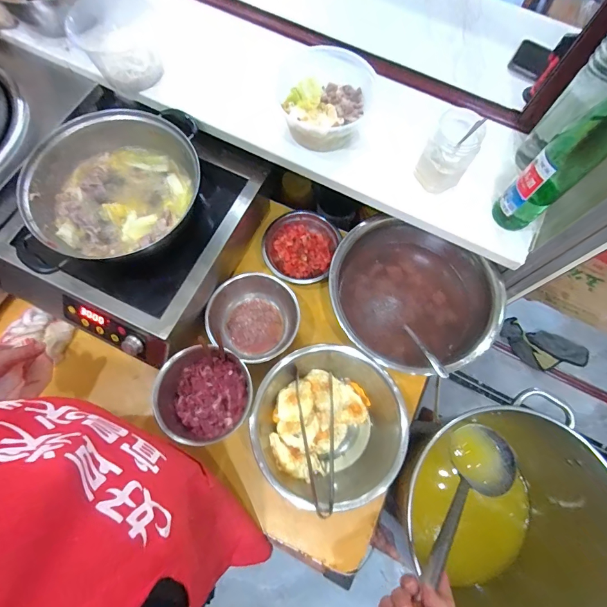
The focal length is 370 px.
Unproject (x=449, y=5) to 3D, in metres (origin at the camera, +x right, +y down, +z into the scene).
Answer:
(0.291, -0.596, 0.733)

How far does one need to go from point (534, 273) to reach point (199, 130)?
24.29 inches

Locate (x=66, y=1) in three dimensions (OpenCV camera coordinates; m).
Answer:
(-0.393, -0.500, 0.608)

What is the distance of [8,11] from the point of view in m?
0.638

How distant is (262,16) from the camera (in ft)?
2.271

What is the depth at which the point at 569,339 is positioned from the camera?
4.615ft

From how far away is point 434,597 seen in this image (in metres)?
0.414

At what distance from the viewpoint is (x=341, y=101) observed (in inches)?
23.47

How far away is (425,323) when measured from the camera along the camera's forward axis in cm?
73.7

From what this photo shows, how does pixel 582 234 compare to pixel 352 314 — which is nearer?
pixel 582 234

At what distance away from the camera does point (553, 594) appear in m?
0.611

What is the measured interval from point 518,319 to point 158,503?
58.08 inches

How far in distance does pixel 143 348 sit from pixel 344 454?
40.3 cm

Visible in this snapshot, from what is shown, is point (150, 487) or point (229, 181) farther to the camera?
point (229, 181)

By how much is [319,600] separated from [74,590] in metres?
1.175

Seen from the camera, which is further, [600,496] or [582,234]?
[600,496]

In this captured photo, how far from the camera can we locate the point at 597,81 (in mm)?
480

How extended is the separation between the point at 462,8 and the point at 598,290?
1.480m

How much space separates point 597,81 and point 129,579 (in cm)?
73.8

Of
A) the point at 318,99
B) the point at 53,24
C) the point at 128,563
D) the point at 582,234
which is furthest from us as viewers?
the point at 53,24

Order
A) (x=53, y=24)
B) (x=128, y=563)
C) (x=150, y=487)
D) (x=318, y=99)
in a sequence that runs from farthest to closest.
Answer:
1. (x=53, y=24)
2. (x=318, y=99)
3. (x=150, y=487)
4. (x=128, y=563)

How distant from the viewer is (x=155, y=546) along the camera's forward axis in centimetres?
30.4

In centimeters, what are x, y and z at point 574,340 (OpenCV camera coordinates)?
(103.9, 14.2, 140.6)
